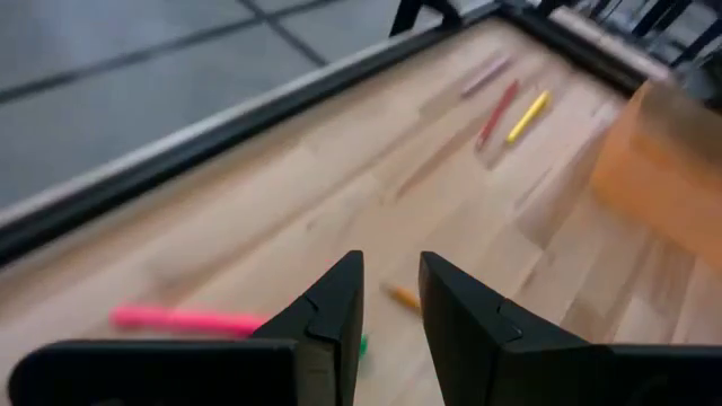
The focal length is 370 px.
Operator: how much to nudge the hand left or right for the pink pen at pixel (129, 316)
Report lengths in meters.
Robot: 0.169 meters to the left
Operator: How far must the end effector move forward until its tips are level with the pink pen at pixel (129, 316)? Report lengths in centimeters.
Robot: 10.7 centimeters
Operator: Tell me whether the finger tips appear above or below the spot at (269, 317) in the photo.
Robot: above
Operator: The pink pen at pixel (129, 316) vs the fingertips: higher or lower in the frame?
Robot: lower
